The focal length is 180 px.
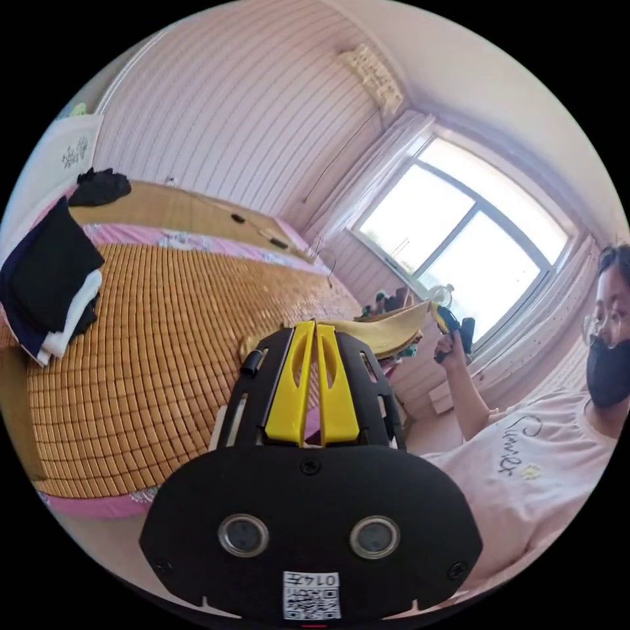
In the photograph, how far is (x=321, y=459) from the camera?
48mm

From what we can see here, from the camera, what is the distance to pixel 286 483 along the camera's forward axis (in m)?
0.041

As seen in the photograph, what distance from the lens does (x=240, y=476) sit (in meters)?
0.041

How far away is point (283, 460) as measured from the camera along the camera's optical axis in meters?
0.047

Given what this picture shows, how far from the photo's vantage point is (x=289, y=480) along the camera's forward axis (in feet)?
0.137

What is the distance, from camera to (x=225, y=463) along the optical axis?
0.043 meters

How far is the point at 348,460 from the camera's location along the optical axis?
0.154ft

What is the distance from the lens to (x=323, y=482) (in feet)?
0.136

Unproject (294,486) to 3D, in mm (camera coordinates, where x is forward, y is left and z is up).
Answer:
(40, 7, -48)

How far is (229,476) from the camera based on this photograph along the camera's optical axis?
0.040 m
